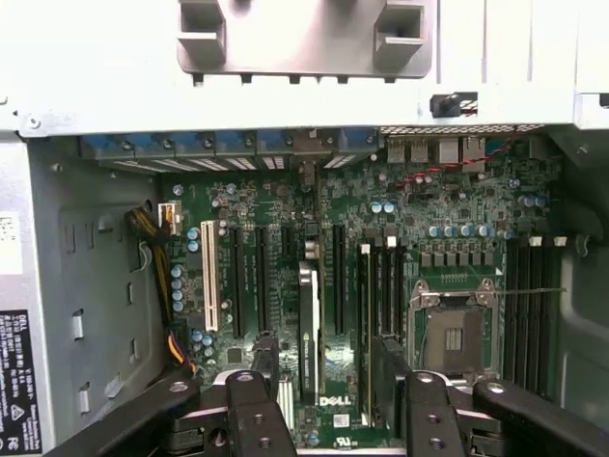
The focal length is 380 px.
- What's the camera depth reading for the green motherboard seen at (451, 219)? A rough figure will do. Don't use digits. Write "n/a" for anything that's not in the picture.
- Thirty-one centimetres.
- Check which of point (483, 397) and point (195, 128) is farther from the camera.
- Point (195, 128).
